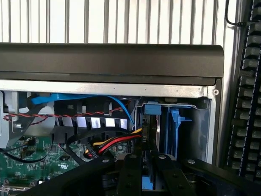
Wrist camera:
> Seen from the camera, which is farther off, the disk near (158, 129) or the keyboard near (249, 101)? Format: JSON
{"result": "keyboard"}
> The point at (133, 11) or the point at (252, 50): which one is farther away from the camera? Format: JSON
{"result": "point at (133, 11)"}
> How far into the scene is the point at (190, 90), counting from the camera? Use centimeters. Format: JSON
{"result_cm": 14.8}
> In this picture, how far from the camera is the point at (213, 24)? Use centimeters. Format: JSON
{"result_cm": 31.0}
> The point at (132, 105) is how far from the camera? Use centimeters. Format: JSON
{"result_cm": 21.8}
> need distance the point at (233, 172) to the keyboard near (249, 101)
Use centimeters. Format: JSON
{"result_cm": 12.8}
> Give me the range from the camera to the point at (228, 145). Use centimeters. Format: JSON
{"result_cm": 29.4}
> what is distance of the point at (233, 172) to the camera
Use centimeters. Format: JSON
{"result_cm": 28.8}
